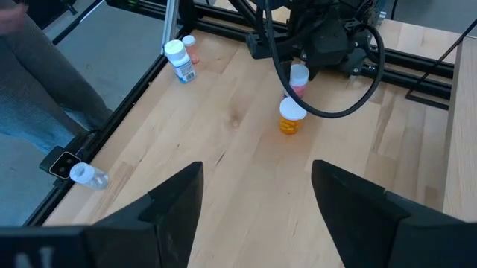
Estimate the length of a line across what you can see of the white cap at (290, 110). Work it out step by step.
True span ≈ 4.4 cm
Endpoints: (281, 102), (300, 119)
Span in the image = √((300 - 281)² + (119 - 102)²) = 25 px
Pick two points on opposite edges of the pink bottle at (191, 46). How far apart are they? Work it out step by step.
True span ≈ 6.3 cm
Endpoints: (187, 36), (197, 61)
Span in the image = √((197 - 187)² + (61 - 36)²) = 27 px
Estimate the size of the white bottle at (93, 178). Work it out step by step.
True span ≈ 6.7 cm
Endpoints: (71, 168), (106, 184)
Span in the image = √((106 - 71)² + (184 - 168)²) = 38 px
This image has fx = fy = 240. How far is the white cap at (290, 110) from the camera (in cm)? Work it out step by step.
Depth = focal length · true span / span in the image = 240 · 4.4 / 25 = 42.2 cm
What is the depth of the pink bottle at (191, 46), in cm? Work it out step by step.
Depth = focal length · true span / span in the image = 240 · 6.3 / 27 = 56.0 cm
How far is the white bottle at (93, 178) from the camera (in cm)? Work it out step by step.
Depth = focal length · true span / span in the image = 240 · 6.7 / 38 = 42.3 cm
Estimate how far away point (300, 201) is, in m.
0.396
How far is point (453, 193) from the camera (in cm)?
24.3
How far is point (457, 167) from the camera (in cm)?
25.5
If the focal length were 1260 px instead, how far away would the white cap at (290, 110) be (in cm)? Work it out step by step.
Depth = focal length · true span / span in the image = 1260 · 4.4 / 25 = 221.8 cm
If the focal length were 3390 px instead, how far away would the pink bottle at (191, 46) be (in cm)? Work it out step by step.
Depth = focal length · true span / span in the image = 3390 · 6.3 / 27 = 791.0 cm
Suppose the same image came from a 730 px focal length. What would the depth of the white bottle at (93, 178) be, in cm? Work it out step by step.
Depth = focal length · true span / span in the image = 730 · 6.7 / 38 = 128.7 cm
